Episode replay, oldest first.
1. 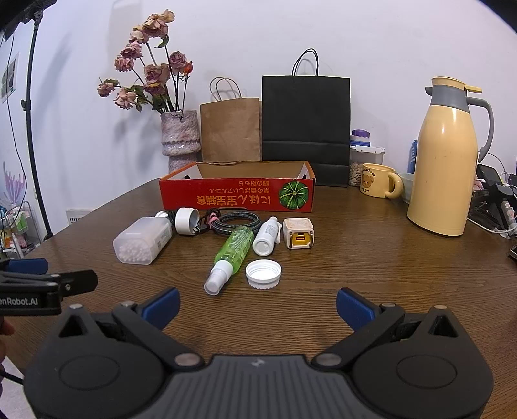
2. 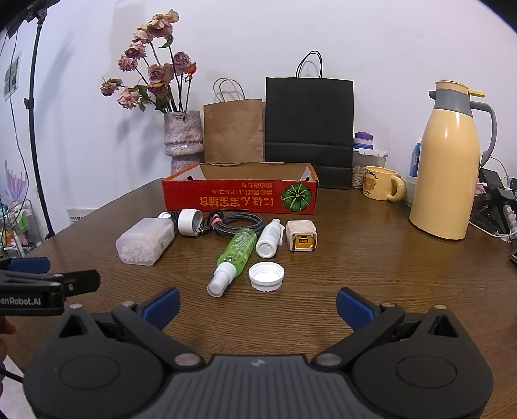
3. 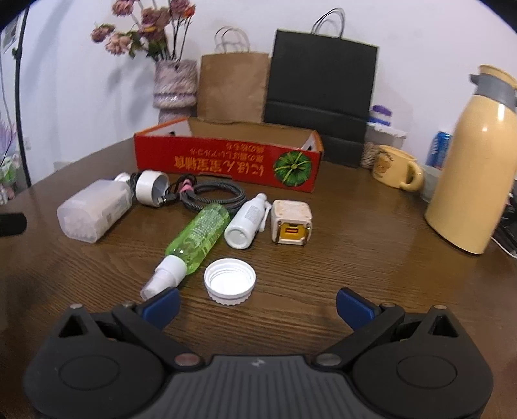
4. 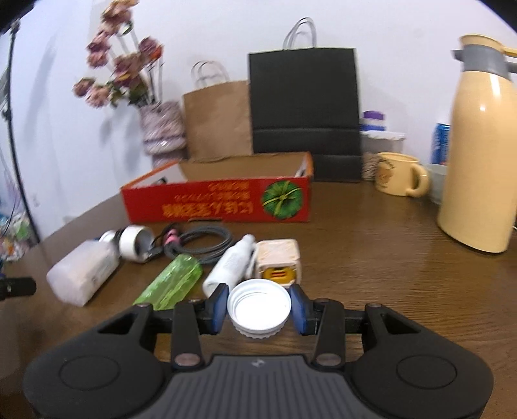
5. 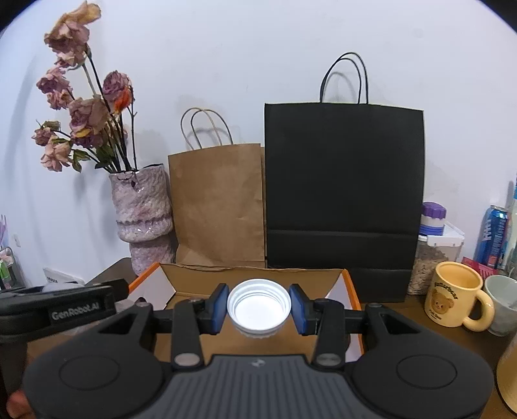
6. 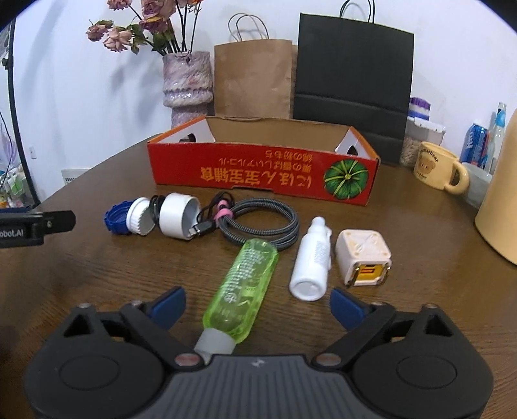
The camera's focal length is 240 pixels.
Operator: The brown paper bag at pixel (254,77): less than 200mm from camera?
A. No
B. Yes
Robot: A
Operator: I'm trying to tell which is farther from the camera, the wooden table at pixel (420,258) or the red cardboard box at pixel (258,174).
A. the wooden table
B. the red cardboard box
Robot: B
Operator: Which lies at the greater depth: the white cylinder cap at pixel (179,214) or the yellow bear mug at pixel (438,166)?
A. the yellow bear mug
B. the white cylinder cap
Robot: A
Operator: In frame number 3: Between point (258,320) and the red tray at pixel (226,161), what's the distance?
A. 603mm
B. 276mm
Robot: B
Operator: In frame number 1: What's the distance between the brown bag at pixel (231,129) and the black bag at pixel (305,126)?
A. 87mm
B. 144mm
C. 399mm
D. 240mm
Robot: D
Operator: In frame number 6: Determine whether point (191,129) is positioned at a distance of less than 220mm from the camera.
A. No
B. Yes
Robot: A
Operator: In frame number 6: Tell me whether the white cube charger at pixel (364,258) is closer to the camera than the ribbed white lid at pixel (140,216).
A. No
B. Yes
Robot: B
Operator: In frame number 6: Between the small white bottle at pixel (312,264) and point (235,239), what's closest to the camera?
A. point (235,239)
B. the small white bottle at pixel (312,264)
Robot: B
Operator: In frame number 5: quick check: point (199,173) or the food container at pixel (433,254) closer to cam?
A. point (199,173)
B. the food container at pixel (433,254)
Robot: B
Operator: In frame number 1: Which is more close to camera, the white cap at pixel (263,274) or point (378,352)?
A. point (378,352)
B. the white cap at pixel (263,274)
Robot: A
